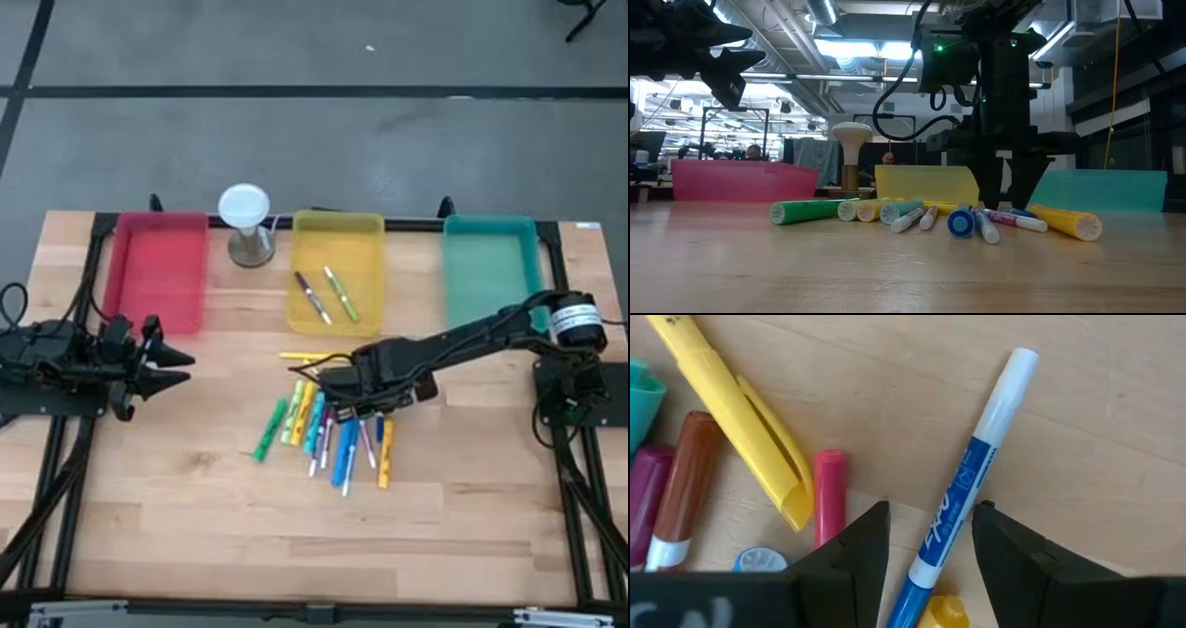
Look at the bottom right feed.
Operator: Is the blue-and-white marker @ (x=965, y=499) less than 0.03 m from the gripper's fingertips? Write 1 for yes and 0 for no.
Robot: 1
